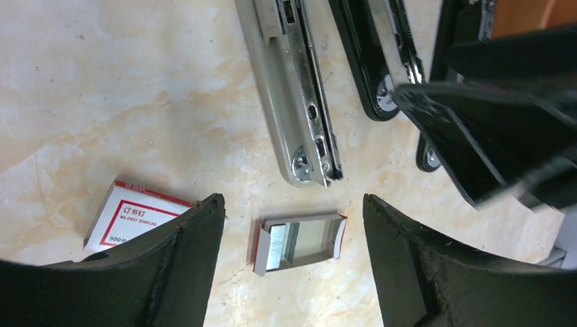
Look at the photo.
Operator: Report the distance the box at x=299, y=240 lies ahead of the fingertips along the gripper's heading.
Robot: around 2.0 centimetres
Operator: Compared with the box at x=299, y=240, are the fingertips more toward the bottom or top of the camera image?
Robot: top
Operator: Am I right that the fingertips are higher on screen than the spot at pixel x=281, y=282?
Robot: yes
